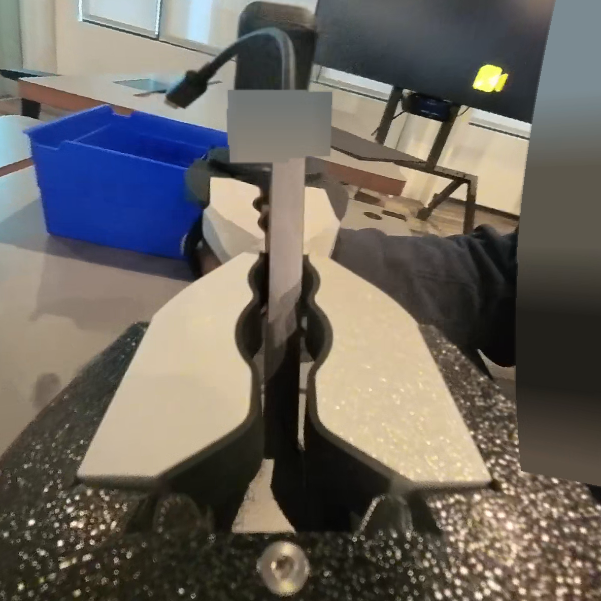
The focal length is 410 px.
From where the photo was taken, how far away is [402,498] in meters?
0.064

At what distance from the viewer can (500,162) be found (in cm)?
397.5

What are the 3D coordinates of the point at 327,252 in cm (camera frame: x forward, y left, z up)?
(18.3, -1.1, 2.2)

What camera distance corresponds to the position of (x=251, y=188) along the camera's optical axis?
0.218 meters

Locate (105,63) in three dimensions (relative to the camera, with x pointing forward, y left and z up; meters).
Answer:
(3.651, 1.838, 2.221)

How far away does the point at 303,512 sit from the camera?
0.162 metres

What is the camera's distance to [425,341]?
0.092 metres

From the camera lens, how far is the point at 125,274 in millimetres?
378

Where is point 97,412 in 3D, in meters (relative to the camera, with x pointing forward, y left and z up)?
(0.072, 0.037, -0.020)

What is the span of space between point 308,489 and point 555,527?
6.8 centimetres

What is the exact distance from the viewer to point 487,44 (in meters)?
2.405

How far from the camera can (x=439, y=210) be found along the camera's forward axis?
12.744 feet

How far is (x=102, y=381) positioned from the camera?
7.8 cm
